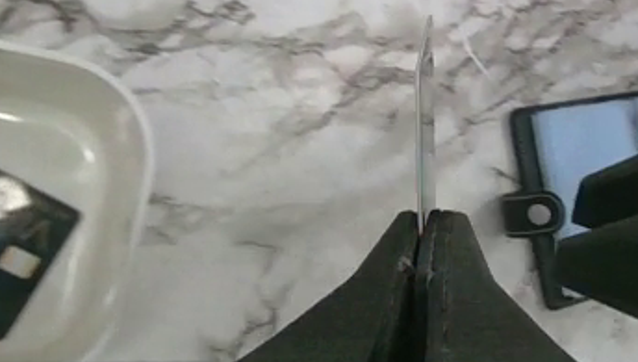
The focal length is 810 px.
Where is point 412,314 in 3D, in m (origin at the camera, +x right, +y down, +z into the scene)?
(0.012, 0.016, 0.100)

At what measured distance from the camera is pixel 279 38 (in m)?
0.368

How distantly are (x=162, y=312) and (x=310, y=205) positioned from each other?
0.075 metres

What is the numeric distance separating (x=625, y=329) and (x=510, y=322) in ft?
1.179

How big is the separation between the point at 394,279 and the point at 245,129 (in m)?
0.257

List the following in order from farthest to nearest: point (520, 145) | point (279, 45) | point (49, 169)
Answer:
point (520, 145) > point (279, 45) > point (49, 169)

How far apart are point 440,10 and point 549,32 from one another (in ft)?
0.218

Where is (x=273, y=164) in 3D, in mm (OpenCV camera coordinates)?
(-18, -8, 362)

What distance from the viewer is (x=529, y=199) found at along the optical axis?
390 mm

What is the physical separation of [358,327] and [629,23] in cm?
40.0

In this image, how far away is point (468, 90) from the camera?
1.301 ft

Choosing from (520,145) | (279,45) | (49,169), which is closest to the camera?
(49,169)

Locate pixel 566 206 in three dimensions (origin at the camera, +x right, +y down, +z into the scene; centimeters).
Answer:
(12.6, 1.4, 39.7)

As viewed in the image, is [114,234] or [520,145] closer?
[114,234]

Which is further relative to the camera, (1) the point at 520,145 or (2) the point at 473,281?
(1) the point at 520,145

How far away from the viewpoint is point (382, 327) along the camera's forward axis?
0.091 meters

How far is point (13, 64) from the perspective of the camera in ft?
1.033

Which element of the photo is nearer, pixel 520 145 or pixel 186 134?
pixel 186 134

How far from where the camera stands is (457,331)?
89 mm

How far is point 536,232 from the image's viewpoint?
1.282 feet

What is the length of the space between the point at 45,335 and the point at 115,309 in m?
0.026

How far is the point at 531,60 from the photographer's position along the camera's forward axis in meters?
0.410

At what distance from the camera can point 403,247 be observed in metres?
0.122
